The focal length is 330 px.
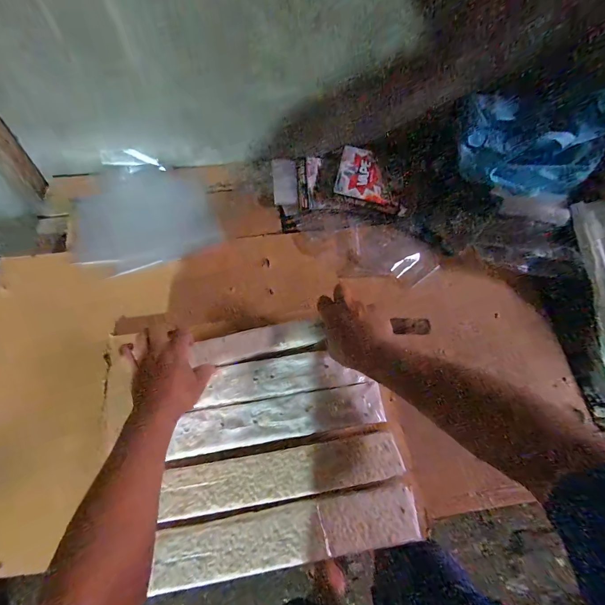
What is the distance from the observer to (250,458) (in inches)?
18.13

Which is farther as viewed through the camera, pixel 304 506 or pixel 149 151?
pixel 149 151

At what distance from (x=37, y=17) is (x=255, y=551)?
0.791 metres

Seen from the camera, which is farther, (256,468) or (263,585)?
(256,468)

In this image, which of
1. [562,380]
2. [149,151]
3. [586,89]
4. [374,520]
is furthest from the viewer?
[149,151]

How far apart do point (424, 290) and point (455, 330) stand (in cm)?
9.5

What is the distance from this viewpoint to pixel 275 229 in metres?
0.694

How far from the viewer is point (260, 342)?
510mm

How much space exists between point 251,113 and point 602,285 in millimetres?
698

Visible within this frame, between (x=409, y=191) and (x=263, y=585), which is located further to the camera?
(x=409, y=191)

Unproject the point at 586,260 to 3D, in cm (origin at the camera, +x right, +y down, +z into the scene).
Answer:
(49.5, -7.1, 60.6)

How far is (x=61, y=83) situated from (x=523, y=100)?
2.515ft

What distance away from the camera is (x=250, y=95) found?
598mm

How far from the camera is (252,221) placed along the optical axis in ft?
2.316

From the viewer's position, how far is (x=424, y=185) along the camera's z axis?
67.8cm

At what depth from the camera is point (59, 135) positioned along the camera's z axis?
62.2 cm

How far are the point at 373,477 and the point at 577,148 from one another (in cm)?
62.6

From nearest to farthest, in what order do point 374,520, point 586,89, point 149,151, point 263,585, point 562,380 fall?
point 263,585 → point 374,520 → point 586,89 → point 562,380 → point 149,151

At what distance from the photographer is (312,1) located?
18.85 inches

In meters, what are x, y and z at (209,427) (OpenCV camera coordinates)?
(-0.139, 0.186, 0.472)

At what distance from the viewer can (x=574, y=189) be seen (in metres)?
0.606

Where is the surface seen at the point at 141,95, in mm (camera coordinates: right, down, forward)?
(-284, -362, 581)

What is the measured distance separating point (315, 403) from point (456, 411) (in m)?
0.194
